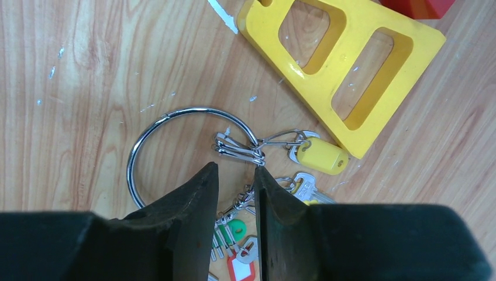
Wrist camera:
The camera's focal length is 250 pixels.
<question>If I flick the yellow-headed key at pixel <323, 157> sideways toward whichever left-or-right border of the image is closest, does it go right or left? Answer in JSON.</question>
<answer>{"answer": "right"}</answer>
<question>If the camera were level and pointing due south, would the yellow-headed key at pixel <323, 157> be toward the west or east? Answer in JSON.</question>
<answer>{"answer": "west"}</answer>
